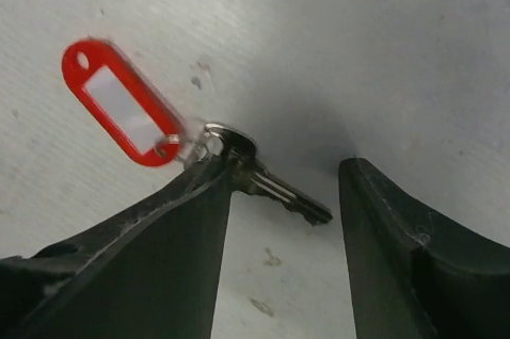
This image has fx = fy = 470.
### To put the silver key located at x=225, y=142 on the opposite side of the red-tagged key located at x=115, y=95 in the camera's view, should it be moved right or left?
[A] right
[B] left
B

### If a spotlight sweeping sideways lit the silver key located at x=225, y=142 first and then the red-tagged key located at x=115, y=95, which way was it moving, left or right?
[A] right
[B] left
B

